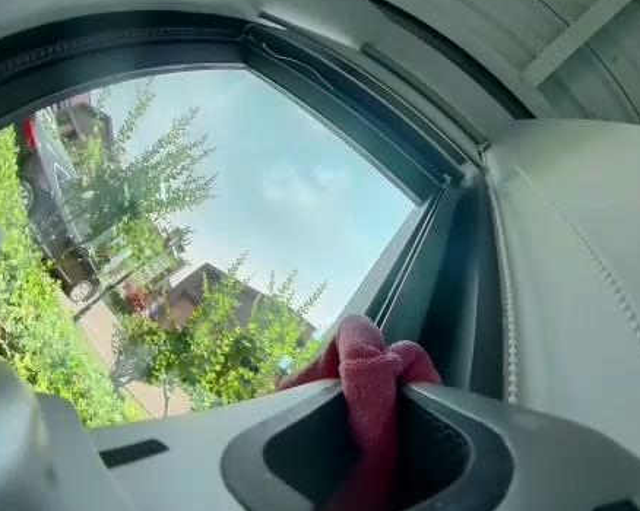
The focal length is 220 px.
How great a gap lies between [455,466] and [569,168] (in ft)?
1.04

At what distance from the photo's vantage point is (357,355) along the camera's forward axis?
0.298 feet

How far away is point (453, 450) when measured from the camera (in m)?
0.05

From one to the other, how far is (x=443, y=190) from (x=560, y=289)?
1.021 feet

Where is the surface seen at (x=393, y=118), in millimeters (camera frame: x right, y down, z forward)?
(139, -287, 403)

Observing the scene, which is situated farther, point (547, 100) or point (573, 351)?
point (547, 100)

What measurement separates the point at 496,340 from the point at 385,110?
1.538 feet

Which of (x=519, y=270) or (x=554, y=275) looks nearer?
(x=554, y=275)

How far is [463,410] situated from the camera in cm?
5.4

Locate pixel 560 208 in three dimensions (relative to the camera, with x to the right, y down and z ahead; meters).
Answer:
(0.226, -0.054, 0.133)

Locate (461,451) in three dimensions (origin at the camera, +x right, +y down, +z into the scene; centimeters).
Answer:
(4.2, 6.4, 4.5)

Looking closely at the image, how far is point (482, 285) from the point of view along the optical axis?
0.472 feet

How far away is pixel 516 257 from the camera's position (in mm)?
158

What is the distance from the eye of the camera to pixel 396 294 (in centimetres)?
16.3

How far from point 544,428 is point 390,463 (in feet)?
0.22

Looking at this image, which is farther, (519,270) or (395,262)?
(395,262)

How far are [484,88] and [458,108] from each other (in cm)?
17.7

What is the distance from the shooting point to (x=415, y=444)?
0.07 m

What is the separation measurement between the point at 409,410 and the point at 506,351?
0.09 metres

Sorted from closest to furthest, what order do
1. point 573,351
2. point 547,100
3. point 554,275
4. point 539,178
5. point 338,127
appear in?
point 573,351
point 554,275
point 539,178
point 338,127
point 547,100

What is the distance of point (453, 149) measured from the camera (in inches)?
15.37

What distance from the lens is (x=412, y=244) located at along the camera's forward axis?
0.802ft

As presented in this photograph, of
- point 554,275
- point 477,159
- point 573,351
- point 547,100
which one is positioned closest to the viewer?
point 573,351
